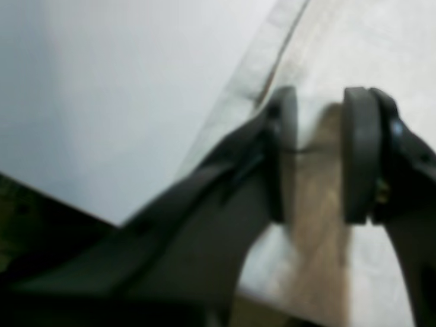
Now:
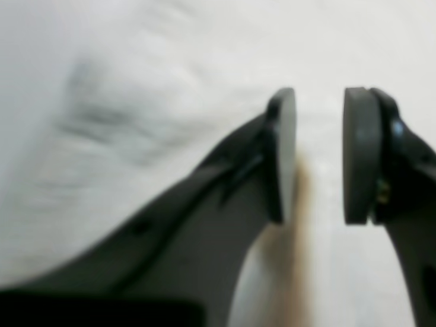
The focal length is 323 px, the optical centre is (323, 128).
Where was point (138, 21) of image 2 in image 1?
out of view
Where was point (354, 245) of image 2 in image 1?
out of view
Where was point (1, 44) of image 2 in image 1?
out of view
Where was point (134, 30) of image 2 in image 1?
out of view
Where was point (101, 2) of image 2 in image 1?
out of view
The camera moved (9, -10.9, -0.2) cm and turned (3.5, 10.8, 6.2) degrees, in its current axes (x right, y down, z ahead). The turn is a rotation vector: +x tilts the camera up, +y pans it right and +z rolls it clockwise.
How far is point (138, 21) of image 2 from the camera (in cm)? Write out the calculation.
In image 1: out of view, so can't triangulate
Depth by eye ≈ 14.6 cm
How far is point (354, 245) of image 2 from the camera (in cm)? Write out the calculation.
In image 1: out of view, so can't triangulate
Depth by eye ≈ 17.1 cm
